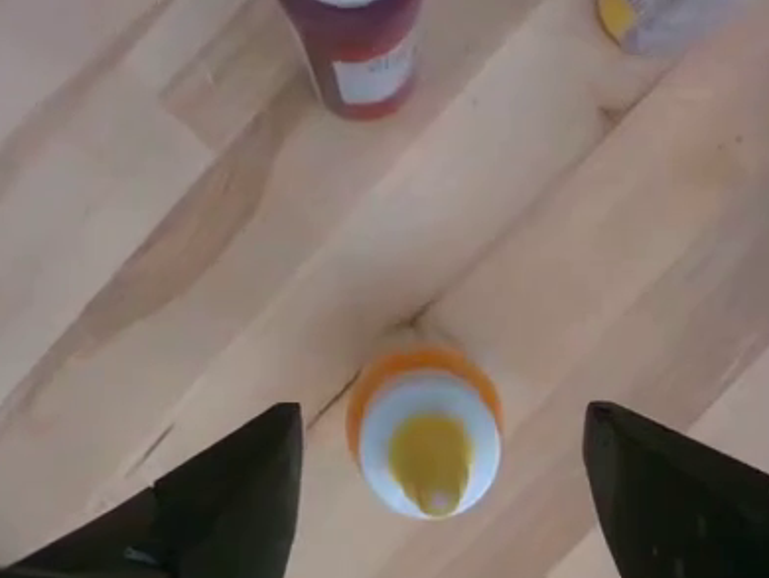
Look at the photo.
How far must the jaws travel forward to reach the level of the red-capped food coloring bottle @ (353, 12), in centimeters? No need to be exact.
5 cm
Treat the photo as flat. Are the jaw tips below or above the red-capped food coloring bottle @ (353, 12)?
below
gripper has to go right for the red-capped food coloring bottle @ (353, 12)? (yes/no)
no
